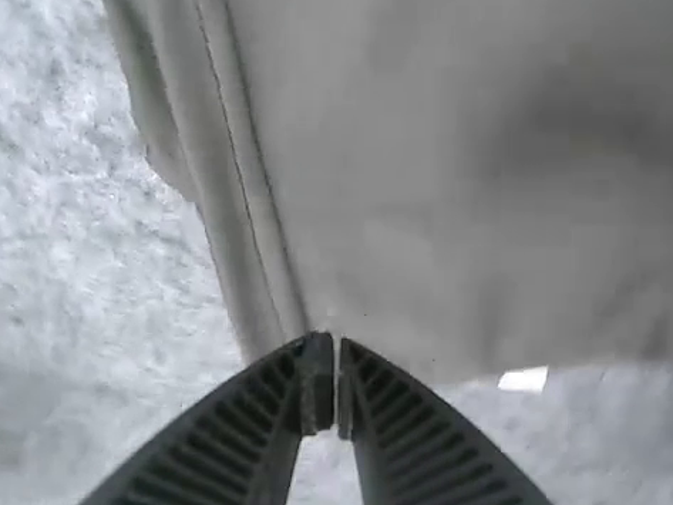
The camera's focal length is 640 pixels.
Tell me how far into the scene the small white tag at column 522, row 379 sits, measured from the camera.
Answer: Close to 22.1 centimeters.
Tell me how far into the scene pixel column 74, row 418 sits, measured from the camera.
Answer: Close to 24.2 centimeters.
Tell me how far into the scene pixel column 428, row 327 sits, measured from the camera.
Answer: Close to 21.5 centimeters.
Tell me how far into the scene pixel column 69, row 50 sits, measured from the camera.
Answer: Close to 18.5 centimeters.
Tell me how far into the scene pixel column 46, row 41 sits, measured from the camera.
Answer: Close to 18.4 centimeters.
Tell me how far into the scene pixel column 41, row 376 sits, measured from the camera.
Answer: Close to 23.4 centimeters.
